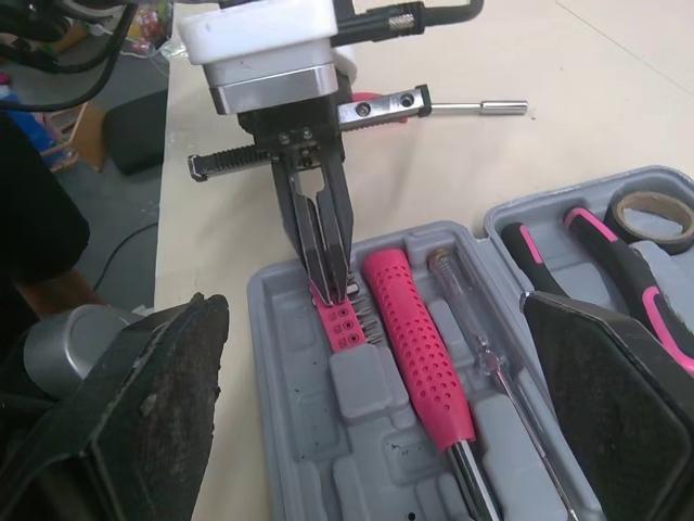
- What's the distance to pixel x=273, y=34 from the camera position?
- About 11.8 centimetres
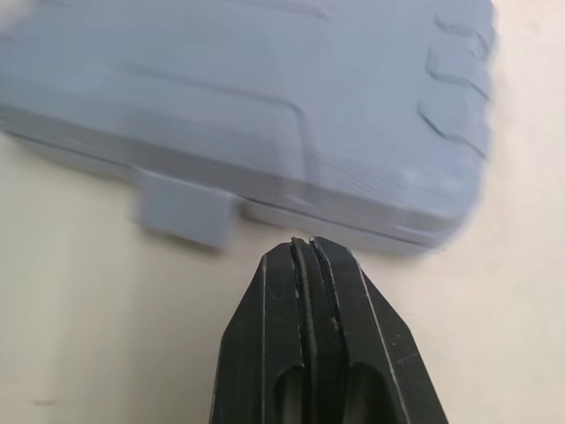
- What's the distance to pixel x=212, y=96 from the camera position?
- About 10.3 centimetres
